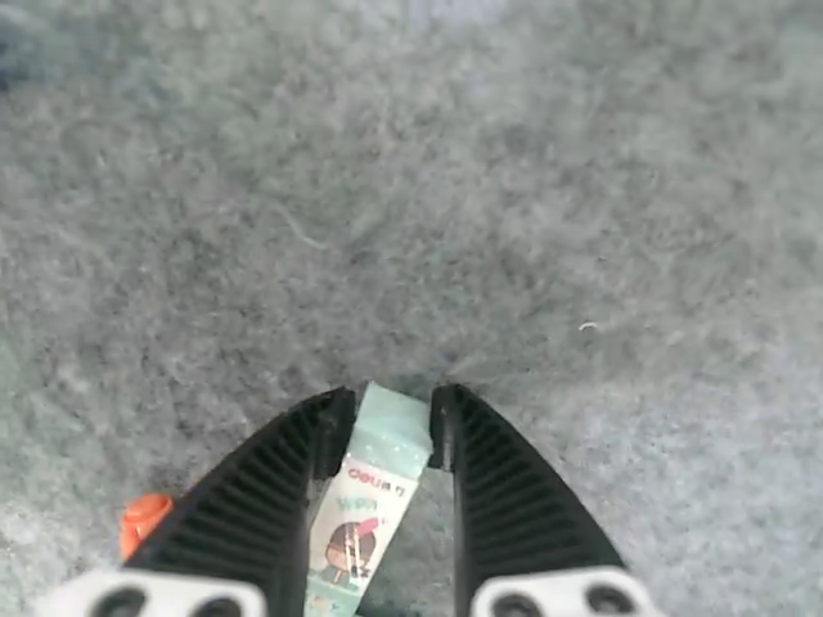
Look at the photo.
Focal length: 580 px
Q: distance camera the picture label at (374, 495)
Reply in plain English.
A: Looking through the camera, the picture label at (374, 495) is about 5 in away.
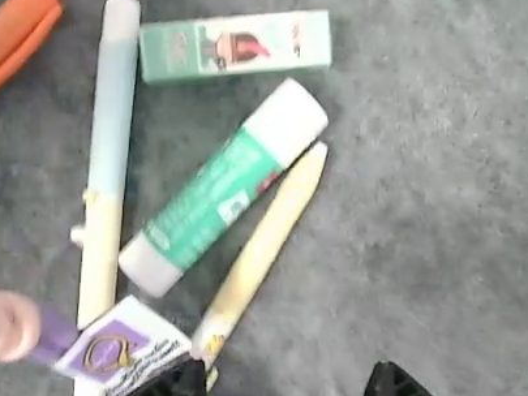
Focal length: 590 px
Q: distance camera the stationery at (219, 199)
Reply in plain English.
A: Looking through the camera, the stationery at (219, 199) is about 7 in away.
